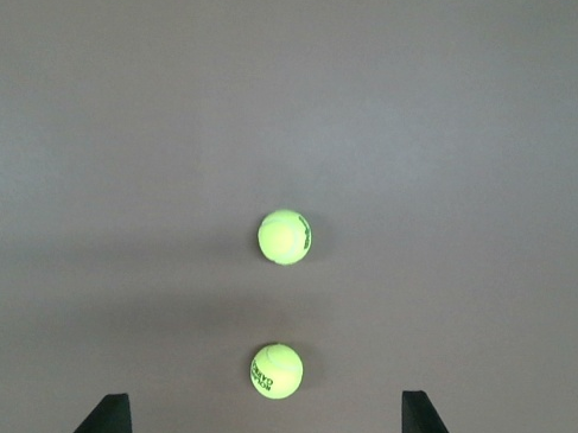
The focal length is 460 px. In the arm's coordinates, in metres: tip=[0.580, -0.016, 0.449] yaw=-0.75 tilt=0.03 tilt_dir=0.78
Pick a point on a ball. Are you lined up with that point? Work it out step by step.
Ball: at (277, 364)
Going straight down, the gripper lands at: (284, 254)
Offset right in the image ≈ -0.011 m
Offset up in the image ≈ -0.139 m
Image right, in the arm's axes = (cos(yaw), sin(yaw)) = (cos(-0.75), sin(-0.75)) = (0.732, -0.682)
Image up, in the arm's axes = (-sin(yaw), cos(yaw)) = (0.682, 0.732)
Move = offset right × image right + offset up × image up = -0.011 × (0.732, -0.682) + (-0.139) × (0.682, 0.732) = (-0.103, -0.094) m
New position = tip + move = (0.580, -0.016) + (-0.103, -0.094) = (0.477, -0.110) m
Distance to move = √((-0.103)² + (-0.094)²) = 0.139 m
Lined up (within 0.02 m)? 0.139 ≥ 0.02, so no
